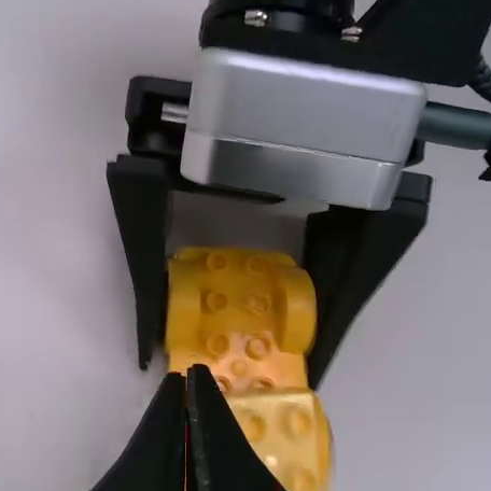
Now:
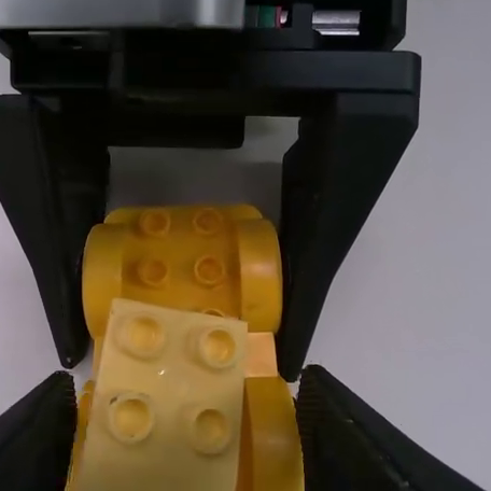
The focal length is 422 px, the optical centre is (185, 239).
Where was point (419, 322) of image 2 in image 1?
[397, 351]
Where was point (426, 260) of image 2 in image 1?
[404, 304]
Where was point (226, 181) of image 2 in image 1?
[260, 227]
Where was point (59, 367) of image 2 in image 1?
[128, 365]
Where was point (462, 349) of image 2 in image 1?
[425, 373]
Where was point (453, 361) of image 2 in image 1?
[419, 381]
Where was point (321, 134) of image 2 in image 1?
[359, 217]
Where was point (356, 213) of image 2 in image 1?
[376, 274]
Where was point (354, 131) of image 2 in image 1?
[385, 222]
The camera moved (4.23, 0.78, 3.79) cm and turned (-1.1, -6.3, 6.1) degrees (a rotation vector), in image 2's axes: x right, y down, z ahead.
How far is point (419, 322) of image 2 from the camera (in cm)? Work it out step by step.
Match in image 1: (397, 351)
Lens distortion: small
Without the rotation = (397, 351) rotated by (1.1, 6.3, -6.1) degrees = (469, 322)
Shift in x = 469 - 419 = 50 px
Pixels from centre = 469 - 185 = 284 px
Depth = (focal length * move right - pixels from centre * move ahead) / shift = (422 * 4.23 - 284 * 3.79) / 50 = (1785.06 - 1076.36) / 50 = 708.7 / 50 = 14.2 cm
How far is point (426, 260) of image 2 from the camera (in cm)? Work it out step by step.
Match in image 1: (404, 304)
Lens distortion: small
Without the rotation = (404, 304) rotated by (1.1, 6.3, -6.1) degrees = (472, 272)
Shift in x = 472 - 426 = 46 px
Pixels from centre = 472 - 185 = 287 px
Depth = (focal length * move right - pixels from centre * move ahead) / shift = (422 * 4.23 - 287 * 3.79) / 46 = (1785.06 - 1087.73) / 46 = 697.33 / 46 = 15.2 cm
